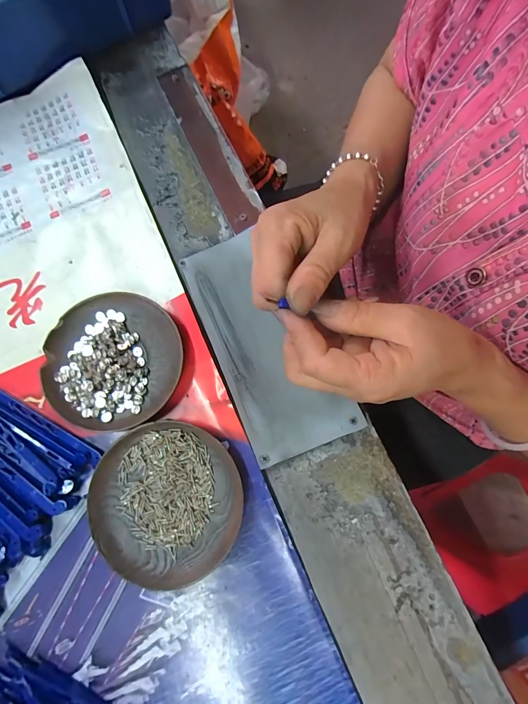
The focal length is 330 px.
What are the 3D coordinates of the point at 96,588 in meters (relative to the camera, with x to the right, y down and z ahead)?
(-0.129, 0.183, 0.252)

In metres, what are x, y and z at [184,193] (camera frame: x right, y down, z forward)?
(-0.078, -0.154, 0.318)

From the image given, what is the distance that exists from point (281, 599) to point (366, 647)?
7.1 centimetres

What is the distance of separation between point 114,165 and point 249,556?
37.5cm

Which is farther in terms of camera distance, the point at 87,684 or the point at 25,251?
the point at 25,251

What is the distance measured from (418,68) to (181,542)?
0.405 metres

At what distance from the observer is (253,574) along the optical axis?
0.827ft

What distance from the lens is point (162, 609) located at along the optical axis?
249 millimetres

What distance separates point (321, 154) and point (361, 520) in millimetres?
1236

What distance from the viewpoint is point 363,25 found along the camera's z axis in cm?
130.9

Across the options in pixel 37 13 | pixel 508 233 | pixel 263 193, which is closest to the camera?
pixel 508 233

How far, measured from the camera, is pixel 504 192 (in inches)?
8.43

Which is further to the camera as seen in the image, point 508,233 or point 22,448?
point 22,448

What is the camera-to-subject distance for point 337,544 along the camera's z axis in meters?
0.256

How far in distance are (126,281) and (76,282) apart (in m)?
0.047

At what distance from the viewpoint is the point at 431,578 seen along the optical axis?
0.818 ft

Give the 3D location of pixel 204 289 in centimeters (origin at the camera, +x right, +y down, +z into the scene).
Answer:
(-5.2, -5.6, 28.9)

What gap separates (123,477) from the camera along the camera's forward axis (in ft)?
0.852

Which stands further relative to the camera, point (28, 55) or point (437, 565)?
point (28, 55)

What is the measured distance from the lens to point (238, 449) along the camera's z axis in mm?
268

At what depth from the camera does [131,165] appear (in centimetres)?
32.0

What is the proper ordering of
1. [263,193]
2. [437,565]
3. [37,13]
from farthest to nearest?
[263,193] → [37,13] → [437,565]

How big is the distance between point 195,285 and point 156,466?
156 mm
